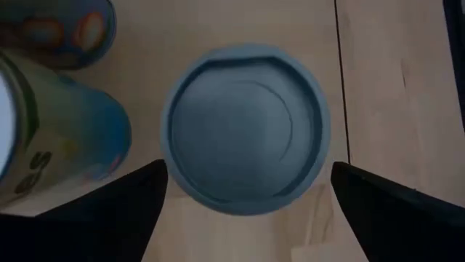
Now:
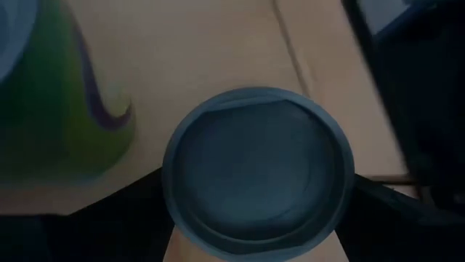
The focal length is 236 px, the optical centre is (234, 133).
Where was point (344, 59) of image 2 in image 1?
[433, 68]
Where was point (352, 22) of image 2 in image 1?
[448, 32]
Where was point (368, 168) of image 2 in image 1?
[435, 166]
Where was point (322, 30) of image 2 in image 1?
[418, 39]
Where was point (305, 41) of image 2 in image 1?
[400, 49]
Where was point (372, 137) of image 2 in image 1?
[444, 141]
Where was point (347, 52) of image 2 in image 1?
[437, 62]
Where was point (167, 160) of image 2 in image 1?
on the gripper
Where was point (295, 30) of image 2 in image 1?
[393, 37]
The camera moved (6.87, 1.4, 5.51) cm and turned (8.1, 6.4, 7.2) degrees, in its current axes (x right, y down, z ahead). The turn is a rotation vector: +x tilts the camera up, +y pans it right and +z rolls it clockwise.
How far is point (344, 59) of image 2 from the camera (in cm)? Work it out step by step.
Match in image 1: (433, 68)
Lens distortion: small
With the camera's turn undone = (433, 68) rotated by (-8.1, -6.4, -7.2) degrees = (380, 86)
Disparity in x = 380 - 344 = 36 px
Pixels from centre = 380 - 234 = 146 px
Depth = (focal length · move right - pixels from centre · move ahead) / disparity = (236 · 6.87 - 146 · 5.51) / 36 = (1621.32 - 804.46) / 36 = 816.86 / 36 = 22.7 cm
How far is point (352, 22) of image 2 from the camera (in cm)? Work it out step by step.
Match in image 1: (448, 32)
Lens distortion: small
With the camera's turn undone = (448, 32) rotated by (-8.1, -6.4, -7.2) degrees = (385, 55)
Disparity in x = 385 - 352 = 33 px
Pixels from centre = 385 - 234 = 151 px
Depth = (focal length · move right - pixels from centre · move ahead) / disparity = (236 · 6.87 - 151 · 5.51) / 33 = (1621.32 - 832.01) / 33 = 789.31 / 33 = 23.9 cm
